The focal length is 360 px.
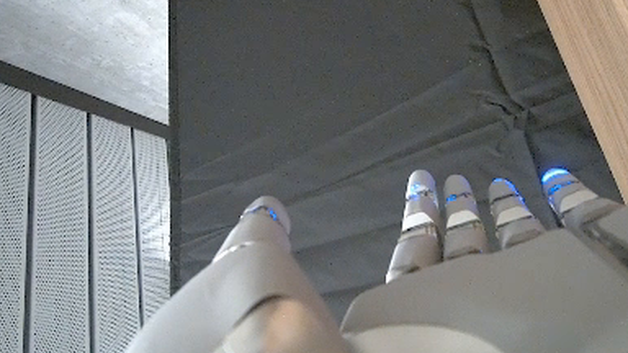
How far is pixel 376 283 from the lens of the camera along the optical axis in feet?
2.07

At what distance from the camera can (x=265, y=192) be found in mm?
794

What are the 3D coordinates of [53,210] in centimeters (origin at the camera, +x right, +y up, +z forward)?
(-98.7, -11.5, 156.8)

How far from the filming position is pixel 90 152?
1826 mm

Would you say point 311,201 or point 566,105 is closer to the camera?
point 566,105

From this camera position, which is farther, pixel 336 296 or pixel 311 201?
pixel 311 201

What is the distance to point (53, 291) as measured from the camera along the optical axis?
1.45 meters

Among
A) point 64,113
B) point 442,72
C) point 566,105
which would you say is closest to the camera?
point 566,105

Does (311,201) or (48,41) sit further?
(48,41)

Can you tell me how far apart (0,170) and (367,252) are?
4.773 ft

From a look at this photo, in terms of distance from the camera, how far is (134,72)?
178.3cm

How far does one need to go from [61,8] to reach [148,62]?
375 millimetres

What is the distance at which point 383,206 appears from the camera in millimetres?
645

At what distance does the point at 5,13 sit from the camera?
1.38 m

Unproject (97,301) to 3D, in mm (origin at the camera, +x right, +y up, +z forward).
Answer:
(-825, -445, 1568)

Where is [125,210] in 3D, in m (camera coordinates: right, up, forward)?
(-0.860, -0.140, 1.844)

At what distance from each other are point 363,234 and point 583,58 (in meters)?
0.42

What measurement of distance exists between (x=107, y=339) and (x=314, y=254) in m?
1.22

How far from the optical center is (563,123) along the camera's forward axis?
48.8 cm

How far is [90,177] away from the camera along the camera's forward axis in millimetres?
1771

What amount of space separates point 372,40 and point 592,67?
433 mm

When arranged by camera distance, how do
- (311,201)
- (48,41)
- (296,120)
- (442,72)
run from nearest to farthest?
1. (442,72)
2. (311,201)
3. (296,120)
4. (48,41)

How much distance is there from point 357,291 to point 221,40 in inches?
28.13
